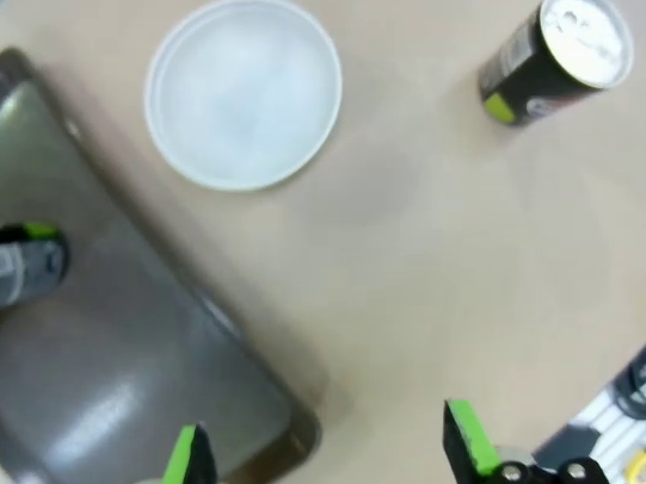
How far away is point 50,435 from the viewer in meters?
0.30

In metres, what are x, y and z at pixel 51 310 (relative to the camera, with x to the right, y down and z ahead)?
(-0.209, 0.052, 0.287)

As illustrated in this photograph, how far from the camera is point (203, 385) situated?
0.29 m

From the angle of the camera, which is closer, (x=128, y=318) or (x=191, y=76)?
(x=191, y=76)

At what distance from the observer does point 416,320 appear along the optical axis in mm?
281

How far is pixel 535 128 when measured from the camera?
0.879 feet

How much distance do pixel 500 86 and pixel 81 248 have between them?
299mm

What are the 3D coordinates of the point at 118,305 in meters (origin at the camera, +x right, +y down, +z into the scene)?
(-0.146, 0.045, 0.284)

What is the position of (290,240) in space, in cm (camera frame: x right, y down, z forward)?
(-2.1, -0.1, 28.0)

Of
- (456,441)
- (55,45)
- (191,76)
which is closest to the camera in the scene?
(456,441)

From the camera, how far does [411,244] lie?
10.91 inches

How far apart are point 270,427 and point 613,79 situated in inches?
11.74

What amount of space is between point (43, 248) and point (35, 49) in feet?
0.57

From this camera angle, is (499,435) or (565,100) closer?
(565,100)

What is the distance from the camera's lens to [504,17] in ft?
0.86

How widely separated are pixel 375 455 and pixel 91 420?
0.740ft

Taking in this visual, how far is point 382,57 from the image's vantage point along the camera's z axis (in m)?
0.27

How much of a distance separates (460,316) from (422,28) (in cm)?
19.8

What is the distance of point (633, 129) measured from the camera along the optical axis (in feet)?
0.87

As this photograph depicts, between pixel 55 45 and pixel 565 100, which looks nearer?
pixel 565 100

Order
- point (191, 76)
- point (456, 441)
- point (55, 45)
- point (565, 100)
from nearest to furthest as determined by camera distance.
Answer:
point (456, 441) < point (565, 100) < point (191, 76) < point (55, 45)

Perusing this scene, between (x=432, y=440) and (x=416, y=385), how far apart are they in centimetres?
4.8

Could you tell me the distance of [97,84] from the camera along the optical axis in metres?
0.28
